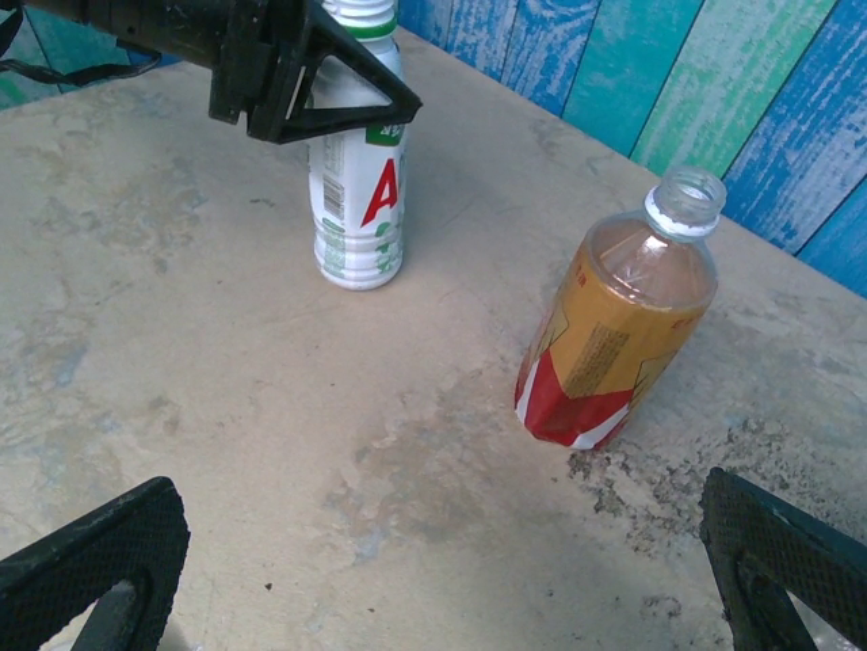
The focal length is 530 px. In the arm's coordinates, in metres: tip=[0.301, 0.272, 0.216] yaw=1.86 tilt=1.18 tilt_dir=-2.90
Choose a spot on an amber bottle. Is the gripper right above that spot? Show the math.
Amber bottle: at (617, 326)
Going straight down, the gripper lands: below the picture
Error right in the picture ≈ 0.092 m
Error up in the picture ≈ 0.121 m
Picture right, in the arm's axes = (cos(yaw), sin(yaw)) = (cos(1.86), sin(1.86)) = (-0.285, 0.958)
Picture up, in the arm's axes = (-sin(yaw), cos(yaw)) = (-0.958, -0.285)
Move = error right × picture right + error up × picture up = 0.092 × (-0.285, 0.958) + 0.121 × (-0.958, -0.285) = (-0.142, 0.054) m
Target = tip + move = (0.301, 0.272) + (-0.142, 0.054) = (0.159, 0.326) m
Distance to move = √((-0.142)² + 0.054²) = 0.152 m
Lined up (within 0.02 m)? 0.152 ≥ 0.02, so no
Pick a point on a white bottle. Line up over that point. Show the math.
White bottle: at (355, 204)
Going straight down, the gripper lands: below the picture
Error right in the picture ≈ -0.042 m
Error up in the picture ≈ 0.236 m
Picture right, in the arm's axes = (cos(yaw), sin(yaw)) = (cos(1.86), sin(1.86)) = (-0.285, 0.958)
Picture up, in the arm's axes = (-sin(yaw), cos(yaw)) = (-0.958, -0.285)
Move = error right × picture right + error up × picture up = -0.042 × (-0.285, 0.958) + 0.236 × (-0.958, -0.285) = (-0.214, -0.107) m
Target = tip + move = (0.301, 0.272) + (-0.214, -0.107) = (0.087, 0.165) m
Distance to move = √((-0.214)² + (-0.107)²) = 0.239 m
Lined up before moving (within 0.02 m)? 0.239 ≥ 0.02, so no
